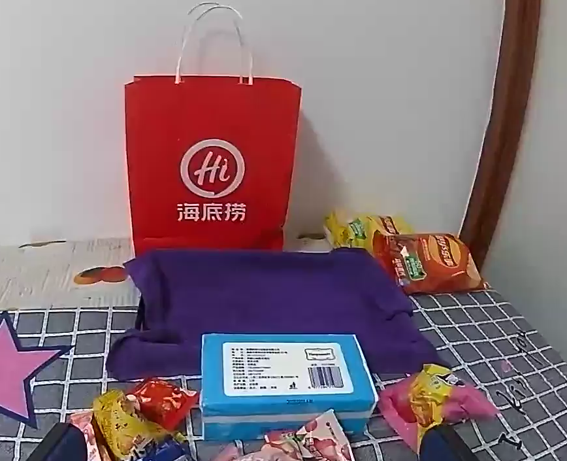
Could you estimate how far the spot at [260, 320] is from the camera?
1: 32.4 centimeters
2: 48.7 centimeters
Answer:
2
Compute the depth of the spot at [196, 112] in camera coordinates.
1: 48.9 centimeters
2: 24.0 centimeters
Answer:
1
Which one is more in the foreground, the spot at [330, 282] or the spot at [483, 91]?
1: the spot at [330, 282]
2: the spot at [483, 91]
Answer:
1
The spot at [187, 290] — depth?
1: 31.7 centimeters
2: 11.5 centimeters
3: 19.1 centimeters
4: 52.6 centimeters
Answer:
4
